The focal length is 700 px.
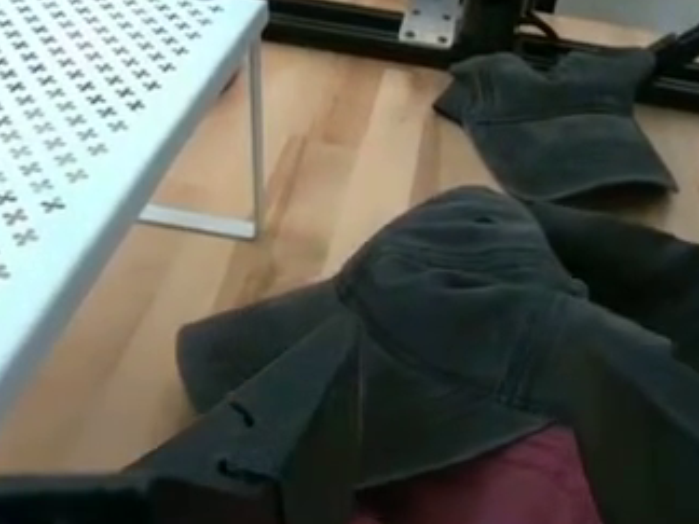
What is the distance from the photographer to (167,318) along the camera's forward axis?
399mm

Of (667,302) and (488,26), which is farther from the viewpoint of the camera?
(488,26)

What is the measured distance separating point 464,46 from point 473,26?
0.02 meters

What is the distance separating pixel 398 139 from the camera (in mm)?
550

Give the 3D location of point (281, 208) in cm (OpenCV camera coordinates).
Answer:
(-4.5, -3.7, 47.6)

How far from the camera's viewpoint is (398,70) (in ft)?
2.07

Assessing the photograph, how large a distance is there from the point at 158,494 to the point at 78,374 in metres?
0.35

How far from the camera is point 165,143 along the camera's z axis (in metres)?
0.26

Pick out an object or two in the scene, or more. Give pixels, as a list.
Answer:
- grey cap (464,290)

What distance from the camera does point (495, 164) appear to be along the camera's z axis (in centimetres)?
51.9

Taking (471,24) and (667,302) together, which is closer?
(667,302)

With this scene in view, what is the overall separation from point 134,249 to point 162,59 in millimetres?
166

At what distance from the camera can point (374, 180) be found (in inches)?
19.93

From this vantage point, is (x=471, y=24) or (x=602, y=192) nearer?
(x=602, y=192)

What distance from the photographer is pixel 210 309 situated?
40.7 cm

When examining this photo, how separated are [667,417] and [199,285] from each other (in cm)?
36.7

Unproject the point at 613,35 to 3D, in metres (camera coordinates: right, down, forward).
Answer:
(0.287, -0.246, 0.724)

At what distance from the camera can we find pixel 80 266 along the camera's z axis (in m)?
0.21
